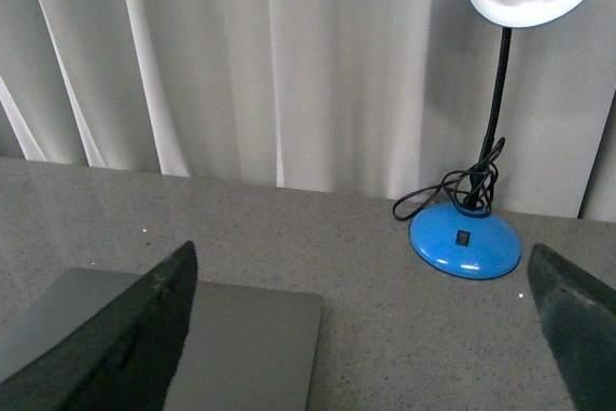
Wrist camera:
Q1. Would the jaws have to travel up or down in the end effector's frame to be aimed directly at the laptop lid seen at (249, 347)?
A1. Move the gripper down.

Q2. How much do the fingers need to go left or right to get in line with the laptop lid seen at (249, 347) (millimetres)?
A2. Close to 76 millimetres left.

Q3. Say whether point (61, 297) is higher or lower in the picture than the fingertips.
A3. Point (61, 297) is lower in the picture.

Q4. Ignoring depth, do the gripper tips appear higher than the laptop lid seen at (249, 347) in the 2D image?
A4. Yes.

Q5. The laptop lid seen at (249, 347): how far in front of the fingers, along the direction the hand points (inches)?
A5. Something like 7.4 inches.

